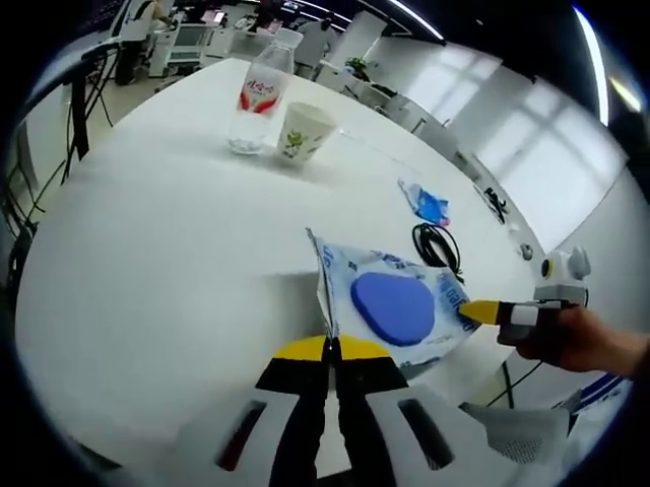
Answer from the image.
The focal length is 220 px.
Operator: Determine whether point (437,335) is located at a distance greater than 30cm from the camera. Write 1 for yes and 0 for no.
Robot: 0
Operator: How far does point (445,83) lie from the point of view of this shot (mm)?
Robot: Around 2770mm
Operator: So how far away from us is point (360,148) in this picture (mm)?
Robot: Around 474mm
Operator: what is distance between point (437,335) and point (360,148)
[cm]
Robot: Around 43.1cm
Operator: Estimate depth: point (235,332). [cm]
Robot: Around 14.0cm
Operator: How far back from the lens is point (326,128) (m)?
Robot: Around 0.252m
